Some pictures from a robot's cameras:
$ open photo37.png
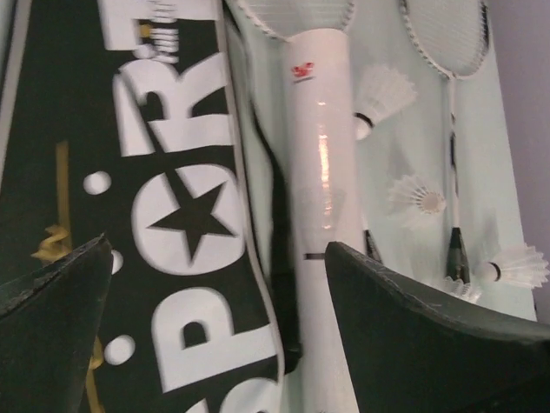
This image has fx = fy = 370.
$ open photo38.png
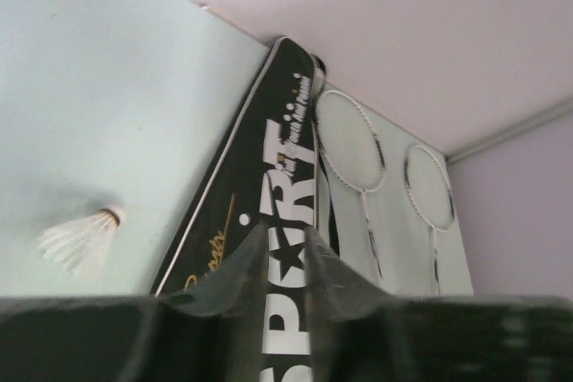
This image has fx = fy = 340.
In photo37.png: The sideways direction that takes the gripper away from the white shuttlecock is left.
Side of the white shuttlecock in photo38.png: left.
